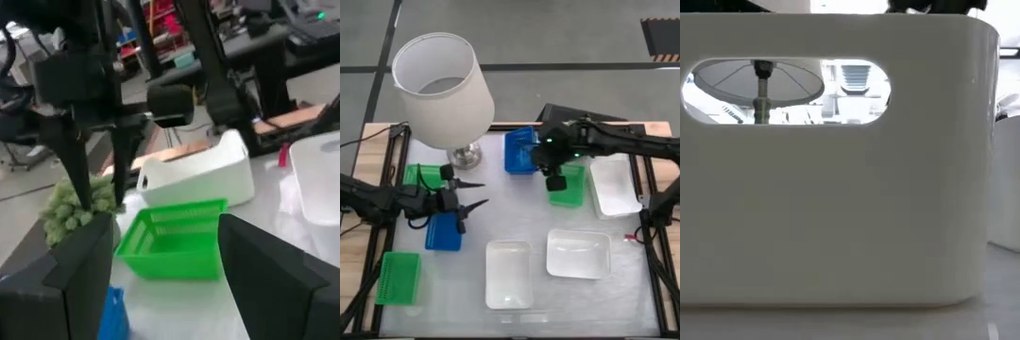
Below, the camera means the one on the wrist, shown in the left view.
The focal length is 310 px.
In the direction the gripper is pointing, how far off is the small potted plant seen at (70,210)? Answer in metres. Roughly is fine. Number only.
0.35
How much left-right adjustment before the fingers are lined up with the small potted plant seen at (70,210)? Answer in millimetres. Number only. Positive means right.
-122
